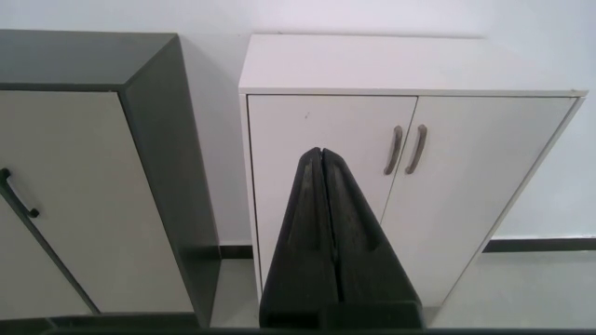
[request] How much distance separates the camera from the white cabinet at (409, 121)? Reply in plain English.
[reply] Looks like 45.9 centimeters.
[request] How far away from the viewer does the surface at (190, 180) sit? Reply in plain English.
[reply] The surface at (190, 180) sits about 72.1 centimeters away.
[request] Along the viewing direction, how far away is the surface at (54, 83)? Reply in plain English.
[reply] It's about 40.9 centimeters away.
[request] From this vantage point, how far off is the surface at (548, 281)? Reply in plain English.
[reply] It's roughly 106.2 centimeters from the lens.
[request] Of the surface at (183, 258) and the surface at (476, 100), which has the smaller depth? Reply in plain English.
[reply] It's the surface at (476, 100).
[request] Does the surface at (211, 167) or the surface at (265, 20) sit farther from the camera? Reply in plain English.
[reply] The surface at (211, 167) is the farther one.
